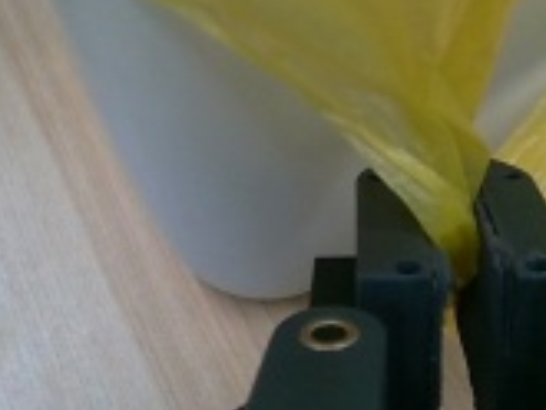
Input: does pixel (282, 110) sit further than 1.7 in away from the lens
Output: Yes
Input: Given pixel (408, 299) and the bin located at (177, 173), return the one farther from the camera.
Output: The bin located at (177, 173)
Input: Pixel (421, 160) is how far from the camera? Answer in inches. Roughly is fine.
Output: 4 in
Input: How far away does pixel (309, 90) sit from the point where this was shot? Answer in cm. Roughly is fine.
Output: 10 cm
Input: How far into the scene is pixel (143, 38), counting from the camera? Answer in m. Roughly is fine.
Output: 0.12 m
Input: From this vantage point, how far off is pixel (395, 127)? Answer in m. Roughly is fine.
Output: 0.10 m
